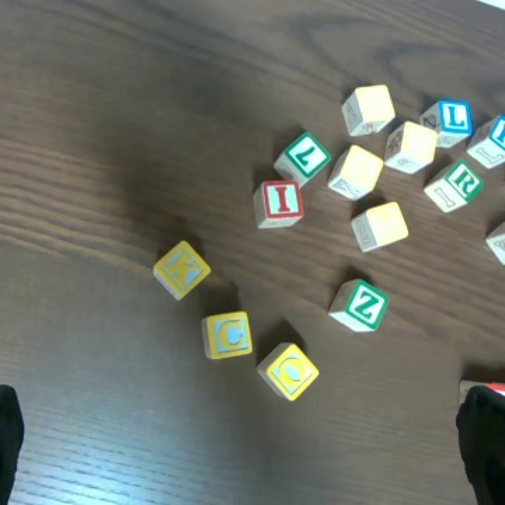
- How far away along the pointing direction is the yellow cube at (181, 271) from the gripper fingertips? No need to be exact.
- Around 0.21 meters to go.
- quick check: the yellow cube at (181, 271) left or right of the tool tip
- Easy: left.
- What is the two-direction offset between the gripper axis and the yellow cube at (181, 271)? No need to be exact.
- Aligning the claw with the yellow cube at (181, 271) in the tool frame takes 0.04 meters to the left and 0.08 meters down.
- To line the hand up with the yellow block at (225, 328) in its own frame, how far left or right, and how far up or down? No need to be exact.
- It's 0.01 meters to the left and 0.12 meters down.
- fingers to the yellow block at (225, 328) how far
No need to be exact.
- Approximately 0.23 meters.
